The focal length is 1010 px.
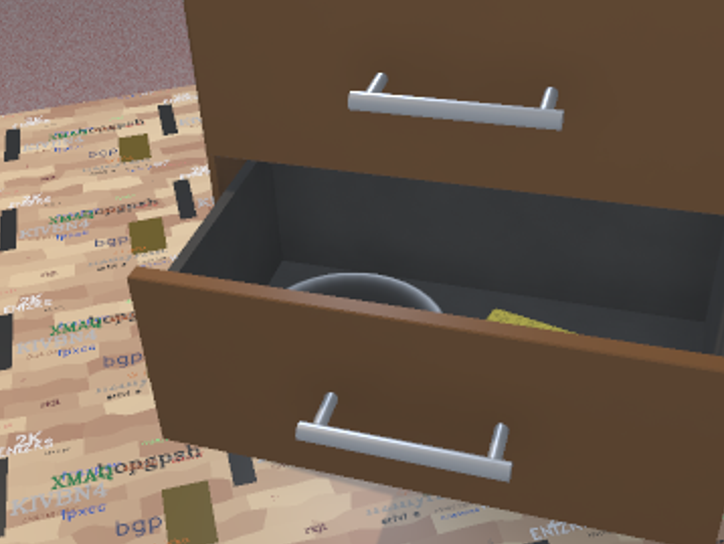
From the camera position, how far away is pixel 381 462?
0.619m

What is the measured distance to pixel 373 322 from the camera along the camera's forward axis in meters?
0.553

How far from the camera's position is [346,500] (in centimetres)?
81.8

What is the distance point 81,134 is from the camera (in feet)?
4.340

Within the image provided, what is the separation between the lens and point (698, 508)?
566 mm

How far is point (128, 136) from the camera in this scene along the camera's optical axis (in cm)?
131.3

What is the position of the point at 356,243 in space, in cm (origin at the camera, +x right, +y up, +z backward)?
(-0.4, 2.2, -78.8)

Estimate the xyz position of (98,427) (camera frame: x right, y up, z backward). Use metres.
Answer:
(-0.235, -0.138, -0.893)

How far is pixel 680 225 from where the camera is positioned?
27.50 inches

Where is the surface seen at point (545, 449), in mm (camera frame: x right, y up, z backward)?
(102, -99, -573)

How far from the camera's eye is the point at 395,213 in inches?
29.94

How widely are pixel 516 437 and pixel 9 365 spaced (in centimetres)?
57.8

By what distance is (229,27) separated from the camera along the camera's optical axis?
61.3 cm
